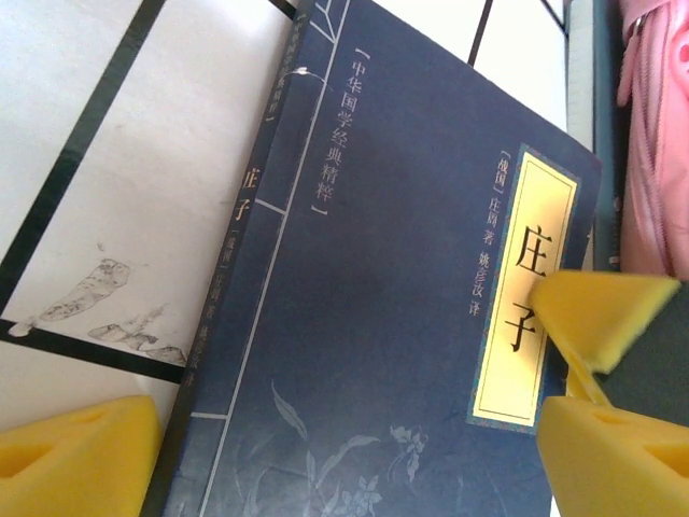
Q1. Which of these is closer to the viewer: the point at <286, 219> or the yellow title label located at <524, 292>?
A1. Going with the point at <286, 219>.

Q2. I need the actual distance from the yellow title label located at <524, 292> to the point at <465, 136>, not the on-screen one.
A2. Estimated: 5.7 cm.

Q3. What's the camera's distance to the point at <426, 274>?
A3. I'd say 12.7 cm.

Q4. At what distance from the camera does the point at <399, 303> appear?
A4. The depth is 12.2 cm.

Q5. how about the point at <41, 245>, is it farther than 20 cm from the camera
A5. Nope

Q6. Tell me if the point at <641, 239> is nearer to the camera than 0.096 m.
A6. Nope

